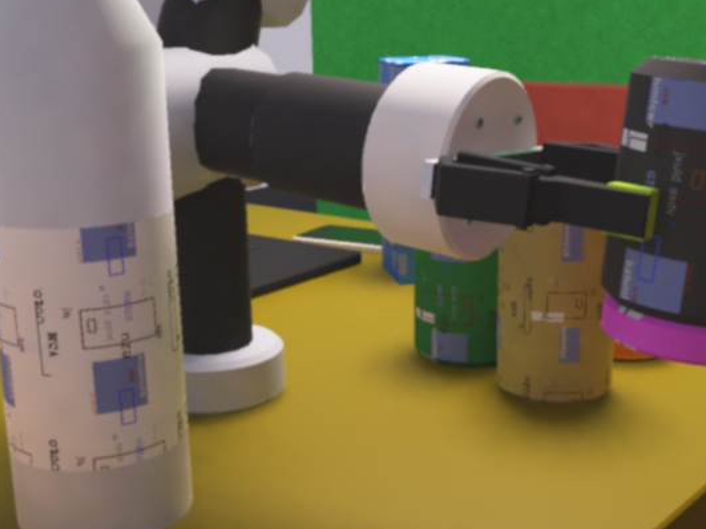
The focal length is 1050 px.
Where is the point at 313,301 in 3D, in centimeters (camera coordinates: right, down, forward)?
(-3.4, 3.2, 91.2)

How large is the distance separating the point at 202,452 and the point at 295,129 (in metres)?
0.212

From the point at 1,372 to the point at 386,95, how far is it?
224 millimetres

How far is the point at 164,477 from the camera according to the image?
1.679 feet

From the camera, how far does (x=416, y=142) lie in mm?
442

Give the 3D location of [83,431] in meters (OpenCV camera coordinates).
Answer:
(-0.125, 0.077, 0.486)

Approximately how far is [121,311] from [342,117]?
0.439 ft

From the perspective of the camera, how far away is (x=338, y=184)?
1.605 feet

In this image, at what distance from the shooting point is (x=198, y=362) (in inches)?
25.72

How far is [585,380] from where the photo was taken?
0.653 meters

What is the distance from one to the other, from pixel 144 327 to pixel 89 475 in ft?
0.243

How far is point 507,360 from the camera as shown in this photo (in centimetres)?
67.0

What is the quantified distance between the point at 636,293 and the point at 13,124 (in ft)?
0.880

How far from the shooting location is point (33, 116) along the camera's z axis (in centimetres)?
45.1

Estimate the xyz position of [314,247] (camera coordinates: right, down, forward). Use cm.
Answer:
(-3.9, -1.7, 105.8)

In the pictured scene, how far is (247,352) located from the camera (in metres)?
0.669

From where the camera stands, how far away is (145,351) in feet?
1.612
